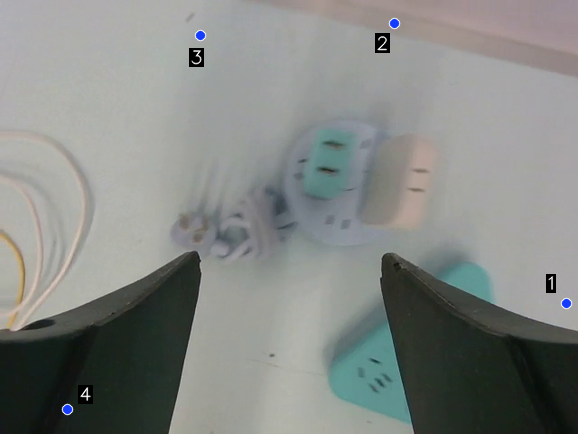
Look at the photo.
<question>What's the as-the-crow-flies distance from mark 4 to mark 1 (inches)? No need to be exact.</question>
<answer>14 inches</answer>
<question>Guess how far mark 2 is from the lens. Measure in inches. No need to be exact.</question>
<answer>12 inches</answer>
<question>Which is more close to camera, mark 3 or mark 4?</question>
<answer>Mark 4</answer>
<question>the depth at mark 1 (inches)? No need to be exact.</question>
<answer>12 inches</answer>
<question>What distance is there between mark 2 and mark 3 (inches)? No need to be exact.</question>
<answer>7 inches</answer>
